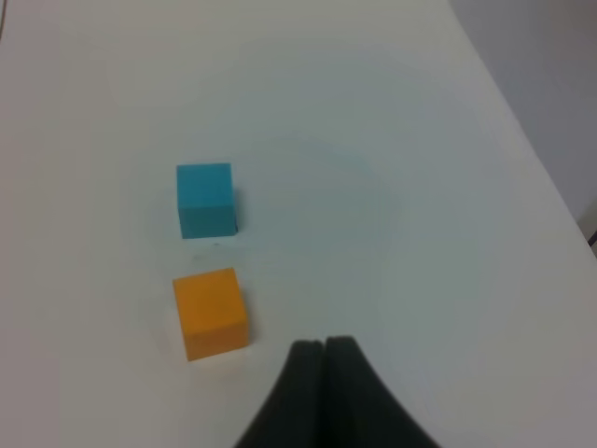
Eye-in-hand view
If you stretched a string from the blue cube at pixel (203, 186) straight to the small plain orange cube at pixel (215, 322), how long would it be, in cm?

11.4

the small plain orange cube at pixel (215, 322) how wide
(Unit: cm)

4.0

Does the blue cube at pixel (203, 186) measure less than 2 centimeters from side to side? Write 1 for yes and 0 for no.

0

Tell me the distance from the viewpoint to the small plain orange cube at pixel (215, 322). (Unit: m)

0.351

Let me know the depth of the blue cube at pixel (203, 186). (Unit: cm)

42.0

